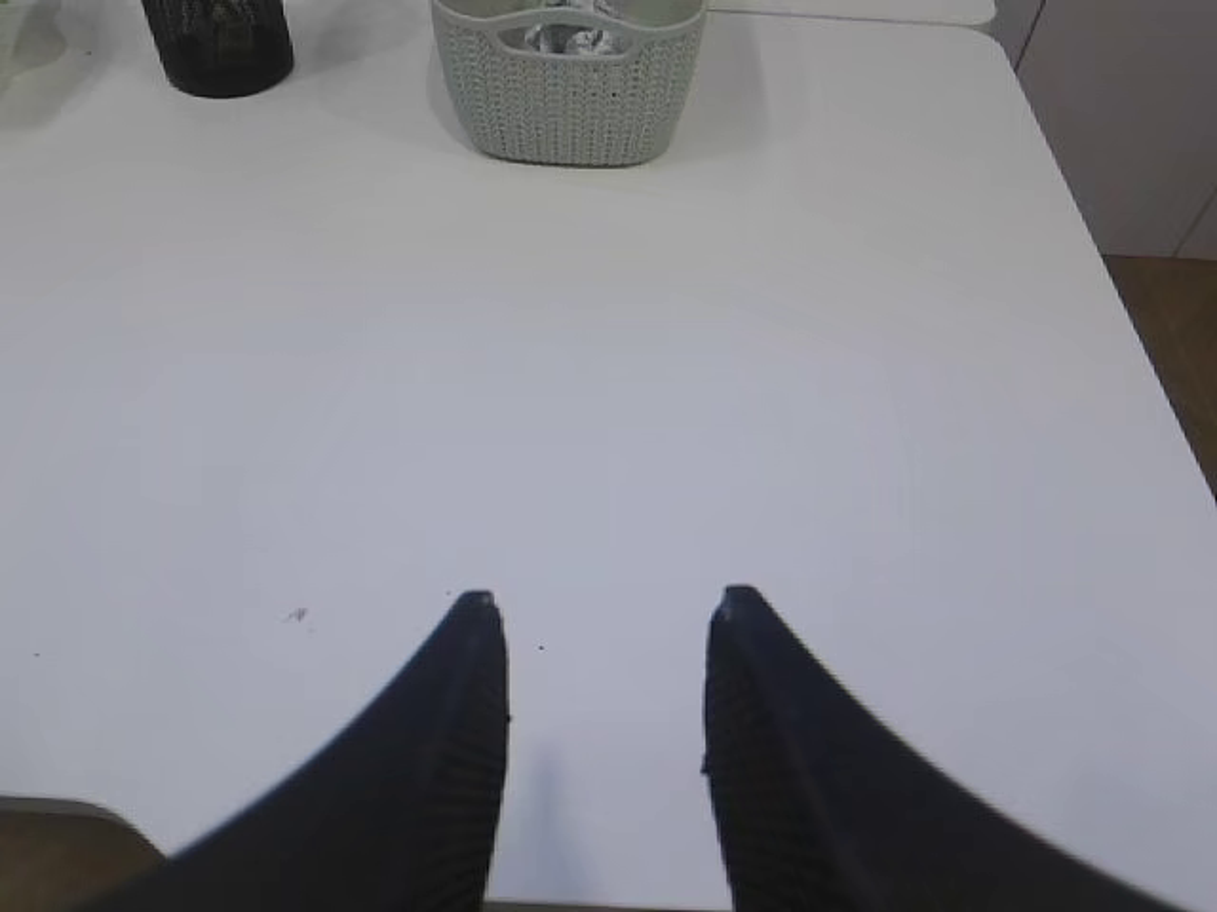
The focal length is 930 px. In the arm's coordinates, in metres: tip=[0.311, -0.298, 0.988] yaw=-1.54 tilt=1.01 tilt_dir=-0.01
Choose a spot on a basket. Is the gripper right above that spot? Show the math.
Basket: pixel (546, 109)
Spot straight below the gripper: (557, 871)
Error right in the image ~ -0.009 m
Error up in the image ~ 0.378 m
Image right, in the arm's axes = (cos(yaw), sin(yaw)) = (cos(-1.54), sin(-1.54)) = (0.031, -1.000)
Image up, in the arm's axes = (-sin(yaw), cos(yaw)) = (1.000, 0.031)
Move = error right * image right + error up * image up = -0.009 * (0.031, -1.000) + 0.378 * (1.000, 0.031) = (0.378, 0.021) m
Target = tip + move = (0.311, -0.298) + (0.378, 0.021) = (0.689, -0.277) m
Length of the move = sqrt(0.378**2 + 0.021**2) = 0.379 m
Lined up (within 0.02 m)? 0.379 >= 0.02, so no
